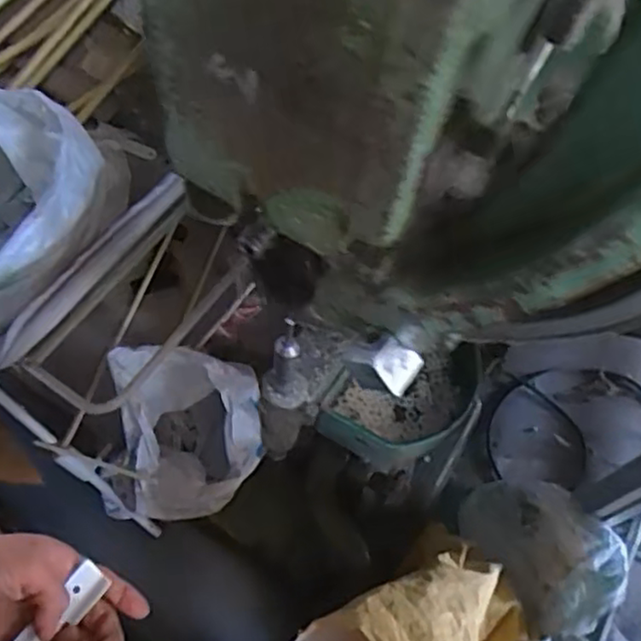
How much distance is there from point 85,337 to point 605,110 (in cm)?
141.0

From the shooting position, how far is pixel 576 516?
128.2cm

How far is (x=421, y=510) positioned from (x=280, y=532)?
0.27 m

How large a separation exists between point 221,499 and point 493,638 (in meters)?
0.55

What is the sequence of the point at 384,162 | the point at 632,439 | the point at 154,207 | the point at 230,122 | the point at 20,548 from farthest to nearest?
the point at 632,439 → the point at 154,207 → the point at 20,548 → the point at 230,122 → the point at 384,162

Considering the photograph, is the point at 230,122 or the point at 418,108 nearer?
the point at 418,108

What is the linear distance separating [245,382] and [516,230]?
968mm

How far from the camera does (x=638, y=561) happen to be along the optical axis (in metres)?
1.31

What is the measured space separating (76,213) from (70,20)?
1.688ft

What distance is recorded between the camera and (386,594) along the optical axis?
104.5cm

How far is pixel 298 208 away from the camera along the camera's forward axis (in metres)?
0.24

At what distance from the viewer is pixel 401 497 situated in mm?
1236

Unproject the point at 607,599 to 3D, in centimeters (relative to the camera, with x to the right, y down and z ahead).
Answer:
(49.6, 48.9, 123.0)

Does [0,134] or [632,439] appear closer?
[0,134]

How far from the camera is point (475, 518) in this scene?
1.44 metres

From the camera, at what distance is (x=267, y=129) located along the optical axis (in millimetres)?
212

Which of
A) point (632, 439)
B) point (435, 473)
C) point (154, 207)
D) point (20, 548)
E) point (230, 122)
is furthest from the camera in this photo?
point (632, 439)

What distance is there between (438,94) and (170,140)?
0.11 metres

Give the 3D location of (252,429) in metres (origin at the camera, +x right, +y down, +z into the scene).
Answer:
(-0.124, 0.194, 1.206)

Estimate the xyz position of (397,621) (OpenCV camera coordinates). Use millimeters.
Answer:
(112, 449, 1021)

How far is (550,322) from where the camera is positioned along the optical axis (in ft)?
0.78

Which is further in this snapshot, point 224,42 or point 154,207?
point 154,207

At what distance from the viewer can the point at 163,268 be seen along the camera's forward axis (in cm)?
158.9
